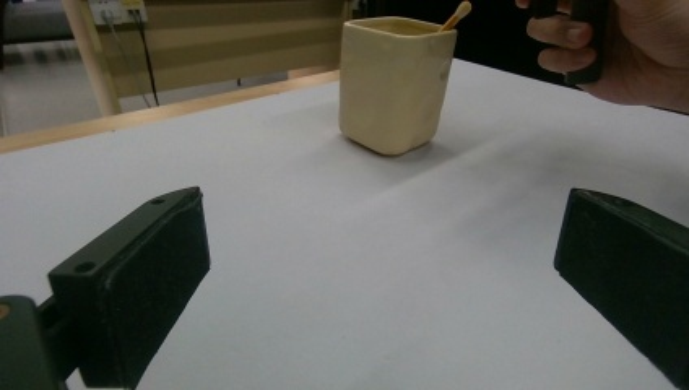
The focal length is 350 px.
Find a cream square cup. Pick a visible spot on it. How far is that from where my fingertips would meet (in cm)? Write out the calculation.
Where the fingertips would meet: at (376, 201), depth ≈ 11.2 cm
Cream square cup: at (395, 60), depth ≈ 28.8 cm
Ahead = object depth - fingertip depth = 28.8 - 11.2 = 17.6 cm
Right of the fingertips ≈ 3.2 cm
Down from the fingertips ≈ -11.2 cm
Straight-line distance = sqrt(ahead^2 + right^2 + down^2) = sqrt(17.6^2 + 3.2^2 + (-11.2)^2) = 21.1 cm
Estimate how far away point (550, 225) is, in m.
0.268
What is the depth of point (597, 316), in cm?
20.2
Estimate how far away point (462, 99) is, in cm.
48.9
